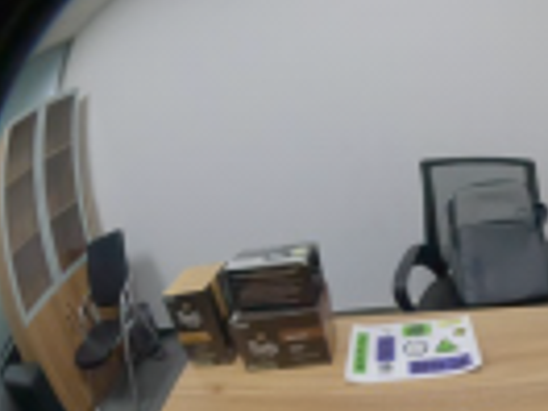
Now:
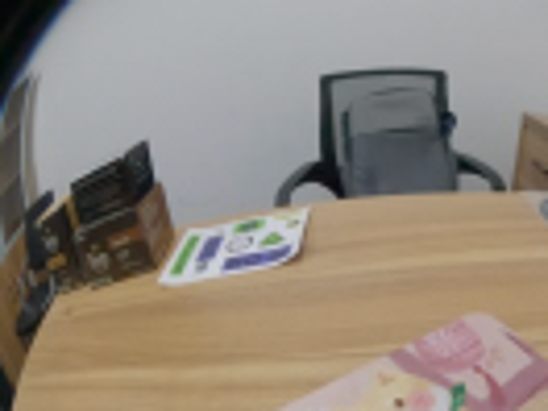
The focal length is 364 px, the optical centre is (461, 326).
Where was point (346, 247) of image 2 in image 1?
[514, 358]
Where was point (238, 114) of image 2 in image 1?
[331, 186]
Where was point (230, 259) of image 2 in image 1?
[413, 362]
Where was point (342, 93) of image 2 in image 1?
[443, 180]
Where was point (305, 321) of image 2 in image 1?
out of view
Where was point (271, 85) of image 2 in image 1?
[363, 160]
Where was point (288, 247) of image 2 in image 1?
[467, 356]
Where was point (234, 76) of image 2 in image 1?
[324, 147]
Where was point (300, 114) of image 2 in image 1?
[393, 191]
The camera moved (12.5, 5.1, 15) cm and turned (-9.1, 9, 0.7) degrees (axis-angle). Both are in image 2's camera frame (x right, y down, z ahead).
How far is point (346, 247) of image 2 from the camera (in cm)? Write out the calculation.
Match in image 1: (514, 358)
Lens distortion: too large to triangulate
Depth by eye ≈ 39.5 cm
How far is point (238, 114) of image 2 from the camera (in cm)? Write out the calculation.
Match in image 1: (331, 186)
Lens distortion: too large to triangulate
Depth by eye ≈ 110.5 cm
